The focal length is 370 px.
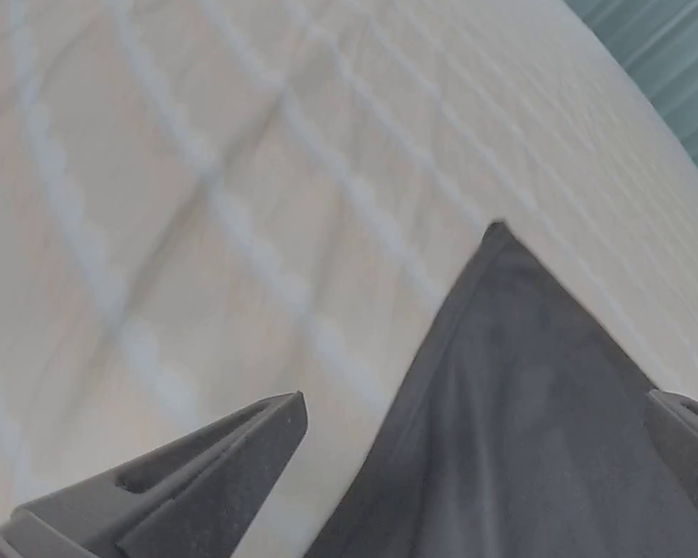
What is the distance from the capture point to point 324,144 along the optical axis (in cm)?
24.3

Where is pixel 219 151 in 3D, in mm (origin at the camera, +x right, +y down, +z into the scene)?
(-79, -71, 213)

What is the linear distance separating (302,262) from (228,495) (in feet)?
0.476

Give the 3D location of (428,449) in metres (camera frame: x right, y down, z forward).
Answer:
(0.038, 0.094, 0.192)

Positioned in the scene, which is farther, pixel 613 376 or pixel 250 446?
pixel 613 376

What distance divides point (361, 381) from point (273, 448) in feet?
0.344

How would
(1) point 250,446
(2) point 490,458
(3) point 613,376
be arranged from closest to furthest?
1. (1) point 250,446
2. (2) point 490,458
3. (3) point 613,376

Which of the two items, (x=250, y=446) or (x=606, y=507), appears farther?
(x=606, y=507)

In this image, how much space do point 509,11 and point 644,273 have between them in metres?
0.536

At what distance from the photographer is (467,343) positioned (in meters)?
0.225

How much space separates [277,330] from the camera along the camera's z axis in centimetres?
19.3

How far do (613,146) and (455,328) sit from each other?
0.488 meters

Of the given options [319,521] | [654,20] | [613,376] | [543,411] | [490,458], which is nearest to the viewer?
[319,521]

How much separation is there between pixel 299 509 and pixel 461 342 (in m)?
0.130

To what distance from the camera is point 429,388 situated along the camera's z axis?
0.206m

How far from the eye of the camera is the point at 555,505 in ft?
0.643

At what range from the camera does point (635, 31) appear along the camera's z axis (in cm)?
86.3

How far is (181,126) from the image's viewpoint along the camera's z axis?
211mm

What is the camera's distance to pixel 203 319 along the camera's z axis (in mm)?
183

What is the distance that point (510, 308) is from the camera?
0.810 feet

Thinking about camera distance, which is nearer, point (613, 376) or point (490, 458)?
point (490, 458)

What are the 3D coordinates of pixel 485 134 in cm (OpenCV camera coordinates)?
(12.8, -14.1, 32.3)

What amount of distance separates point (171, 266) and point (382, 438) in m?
0.133
